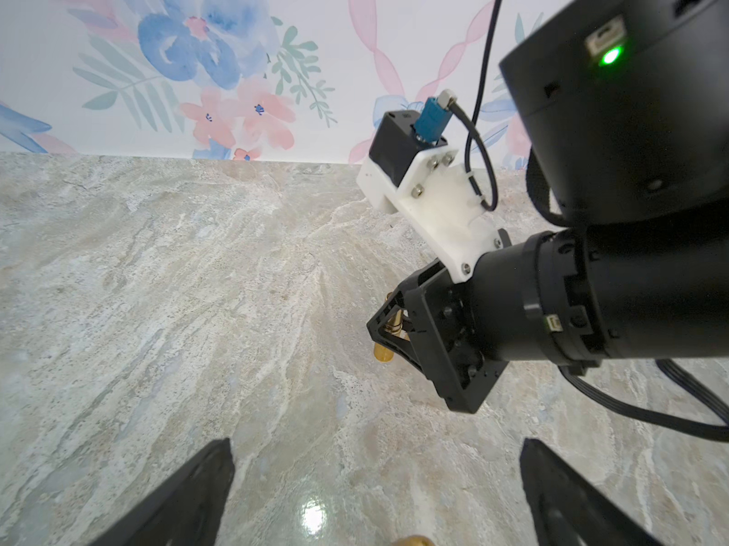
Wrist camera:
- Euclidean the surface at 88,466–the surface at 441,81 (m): 0.567
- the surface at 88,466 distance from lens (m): 0.199
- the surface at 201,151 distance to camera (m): 0.456
